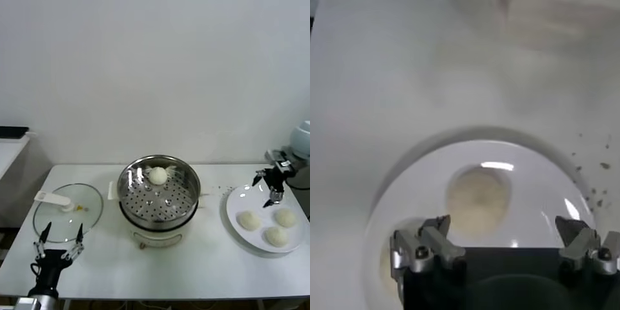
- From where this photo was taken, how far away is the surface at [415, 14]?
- 41.0 centimetres
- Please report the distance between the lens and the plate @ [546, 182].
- 37.7 centimetres
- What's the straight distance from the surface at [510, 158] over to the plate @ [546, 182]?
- 6.0 centimetres
